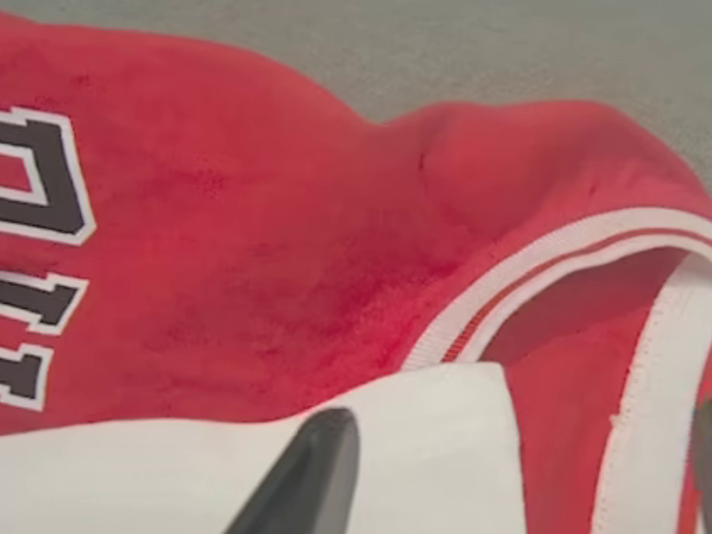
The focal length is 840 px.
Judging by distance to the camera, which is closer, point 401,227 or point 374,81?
point 401,227

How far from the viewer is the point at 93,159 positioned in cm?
17.4

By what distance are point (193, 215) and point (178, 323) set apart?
0.021m

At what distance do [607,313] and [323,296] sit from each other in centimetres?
5.8

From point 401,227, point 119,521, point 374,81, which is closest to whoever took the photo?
point 119,521

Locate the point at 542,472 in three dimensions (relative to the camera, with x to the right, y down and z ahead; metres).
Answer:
(0.034, 0.037, 0.149)

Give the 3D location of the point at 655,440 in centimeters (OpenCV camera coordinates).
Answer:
(5.5, 3.2, 14.8)

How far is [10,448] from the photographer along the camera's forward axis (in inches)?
6.43

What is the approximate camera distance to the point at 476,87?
26.3 cm

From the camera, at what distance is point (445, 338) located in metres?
0.165

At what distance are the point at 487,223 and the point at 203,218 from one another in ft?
0.185

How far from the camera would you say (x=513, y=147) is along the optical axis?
0.175 m

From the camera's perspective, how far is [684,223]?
17.2cm

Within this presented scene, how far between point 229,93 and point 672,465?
11.0cm

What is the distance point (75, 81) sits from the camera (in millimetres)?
175

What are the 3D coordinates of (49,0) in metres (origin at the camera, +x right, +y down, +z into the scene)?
(-0.122, -0.108, 0.372)

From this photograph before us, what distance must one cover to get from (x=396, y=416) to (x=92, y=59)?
0.091 meters

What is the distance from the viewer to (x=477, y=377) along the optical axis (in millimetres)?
159

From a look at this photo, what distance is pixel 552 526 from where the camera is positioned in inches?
5.55

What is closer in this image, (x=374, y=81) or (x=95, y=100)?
(x=95, y=100)

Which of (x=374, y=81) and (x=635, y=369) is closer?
(x=635, y=369)

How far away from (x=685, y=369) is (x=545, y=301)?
0.031 meters

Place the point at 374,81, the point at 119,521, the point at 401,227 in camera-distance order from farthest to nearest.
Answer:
the point at 374,81
the point at 401,227
the point at 119,521
